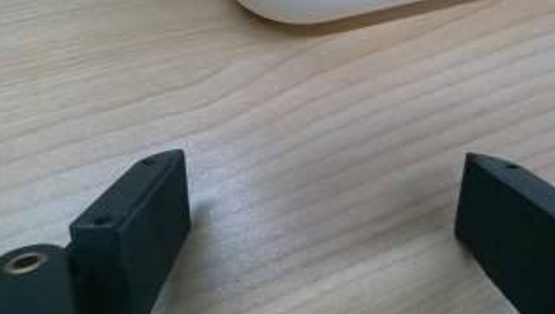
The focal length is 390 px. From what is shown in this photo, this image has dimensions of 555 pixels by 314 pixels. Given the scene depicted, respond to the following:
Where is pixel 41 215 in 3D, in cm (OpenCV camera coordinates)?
(-6.6, 1.6, 10.9)

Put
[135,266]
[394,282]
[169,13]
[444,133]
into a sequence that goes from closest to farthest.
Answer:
[135,266] < [394,282] < [444,133] < [169,13]

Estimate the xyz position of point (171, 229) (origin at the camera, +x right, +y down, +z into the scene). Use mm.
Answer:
(-22, 15, 82)

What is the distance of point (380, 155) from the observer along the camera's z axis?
0.379 feet

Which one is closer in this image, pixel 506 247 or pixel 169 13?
pixel 506 247

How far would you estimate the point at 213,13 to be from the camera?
145mm

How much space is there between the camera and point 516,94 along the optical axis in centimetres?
12.5

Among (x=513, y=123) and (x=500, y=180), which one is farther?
(x=513, y=123)

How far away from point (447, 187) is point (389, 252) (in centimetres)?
2.7

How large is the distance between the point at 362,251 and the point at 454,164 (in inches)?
1.57

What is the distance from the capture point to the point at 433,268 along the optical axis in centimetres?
10.0

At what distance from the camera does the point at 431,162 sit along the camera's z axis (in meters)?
0.114

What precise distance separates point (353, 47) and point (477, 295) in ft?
0.287

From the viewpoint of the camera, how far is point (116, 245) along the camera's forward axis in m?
0.063

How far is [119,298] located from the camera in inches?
2.57

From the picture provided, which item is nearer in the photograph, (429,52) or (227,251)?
(227,251)

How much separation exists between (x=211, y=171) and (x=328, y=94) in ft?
0.149

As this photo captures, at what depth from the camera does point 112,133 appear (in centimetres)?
12.1

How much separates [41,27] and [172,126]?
0.070 m

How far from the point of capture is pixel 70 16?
5.74 inches

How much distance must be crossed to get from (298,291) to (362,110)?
59 millimetres

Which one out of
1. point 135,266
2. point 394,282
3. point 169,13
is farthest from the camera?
point 169,13

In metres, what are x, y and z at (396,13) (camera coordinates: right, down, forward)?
(0.045, -0.054, 0.144)
